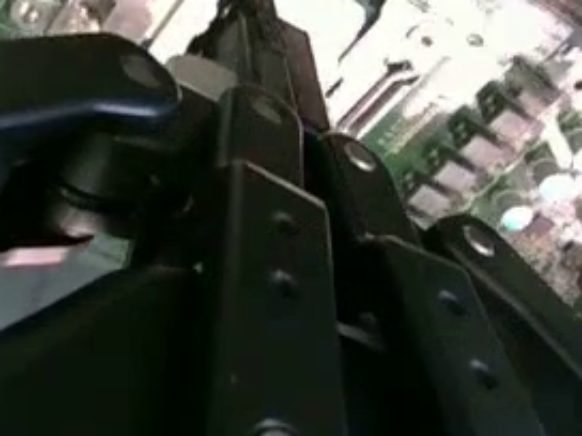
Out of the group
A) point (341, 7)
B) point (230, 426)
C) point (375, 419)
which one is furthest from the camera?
point (341, 7)

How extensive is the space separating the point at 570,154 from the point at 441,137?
0.110ft

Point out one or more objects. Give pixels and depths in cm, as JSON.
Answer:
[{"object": "bright cpu", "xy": [347, 9], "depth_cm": 19.6}]

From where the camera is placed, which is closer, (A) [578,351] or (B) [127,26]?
(A) [578,351]

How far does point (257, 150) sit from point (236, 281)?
0.03 metres

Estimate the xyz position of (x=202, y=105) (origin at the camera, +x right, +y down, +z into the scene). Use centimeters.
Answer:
(-1.3, -1.7, 12.4)

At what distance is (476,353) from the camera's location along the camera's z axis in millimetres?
93

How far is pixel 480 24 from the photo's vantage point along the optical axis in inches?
8.15

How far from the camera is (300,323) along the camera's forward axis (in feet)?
0.27

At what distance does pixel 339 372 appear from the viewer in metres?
0.08

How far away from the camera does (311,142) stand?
0.431ft

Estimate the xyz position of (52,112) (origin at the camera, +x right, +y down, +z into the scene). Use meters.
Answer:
(-0.028, -0.012, 0.098)

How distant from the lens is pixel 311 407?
75mm

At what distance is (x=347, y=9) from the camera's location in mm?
196

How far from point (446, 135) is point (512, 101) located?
0.066 ft

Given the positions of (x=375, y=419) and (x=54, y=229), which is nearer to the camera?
(x=375, y=419)

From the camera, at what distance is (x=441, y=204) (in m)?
0.24
